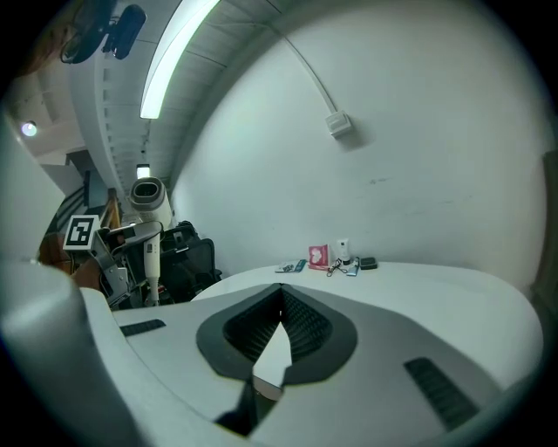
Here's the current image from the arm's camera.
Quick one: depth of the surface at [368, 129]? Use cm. about 38.6 cm
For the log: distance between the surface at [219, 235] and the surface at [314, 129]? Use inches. about 48.0 in
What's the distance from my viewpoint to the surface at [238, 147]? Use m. about 0.838 m
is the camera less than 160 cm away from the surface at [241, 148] yes
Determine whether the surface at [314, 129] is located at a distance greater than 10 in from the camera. yes
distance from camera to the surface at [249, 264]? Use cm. about 102.9 cm
